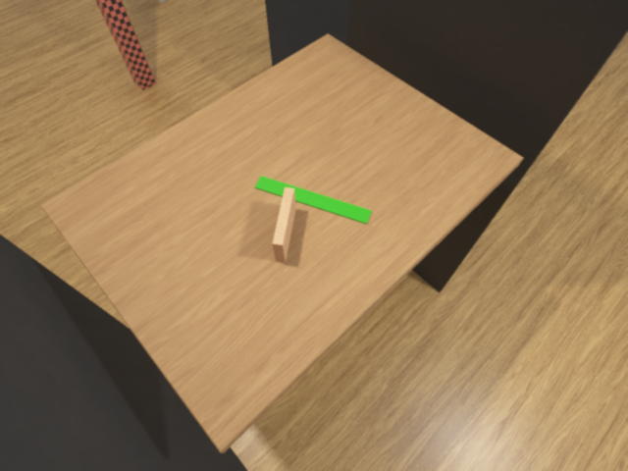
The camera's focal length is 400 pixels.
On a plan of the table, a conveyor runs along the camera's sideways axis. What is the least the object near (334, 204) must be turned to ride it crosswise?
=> 68 deg
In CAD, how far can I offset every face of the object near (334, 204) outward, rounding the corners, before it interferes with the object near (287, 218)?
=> 17 millimeters
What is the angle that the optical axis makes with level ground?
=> 60 deg
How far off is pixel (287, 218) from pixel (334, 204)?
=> 134 millimeters
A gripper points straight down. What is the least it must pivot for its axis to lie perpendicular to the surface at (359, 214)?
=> 1 deg
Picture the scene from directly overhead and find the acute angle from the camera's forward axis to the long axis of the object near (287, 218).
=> 9 deg
